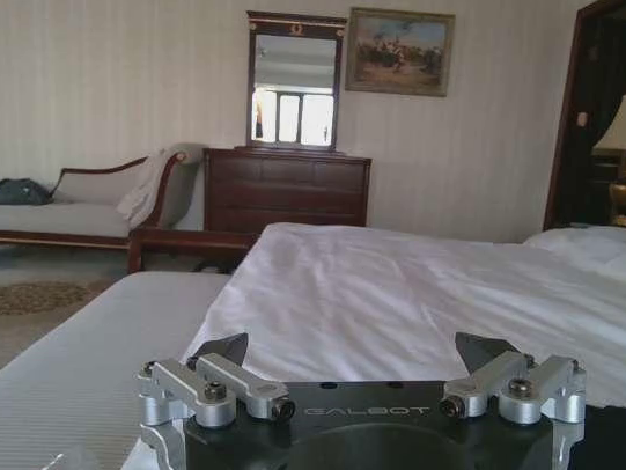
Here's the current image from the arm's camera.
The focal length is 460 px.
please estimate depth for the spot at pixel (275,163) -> 316.6 centimetres
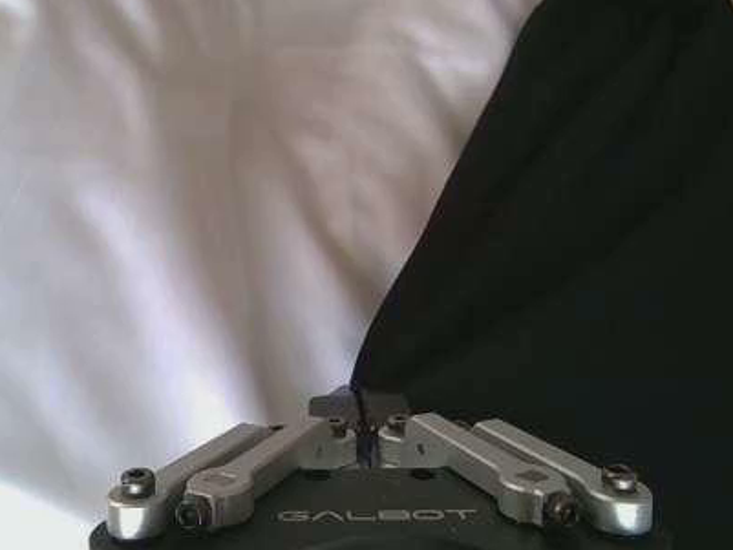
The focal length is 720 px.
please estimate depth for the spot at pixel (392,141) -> 33.4 centimetres
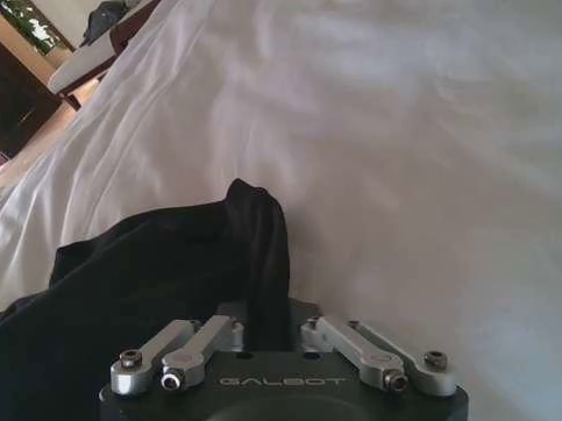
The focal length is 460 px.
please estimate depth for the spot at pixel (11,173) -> 388.0 centimetres
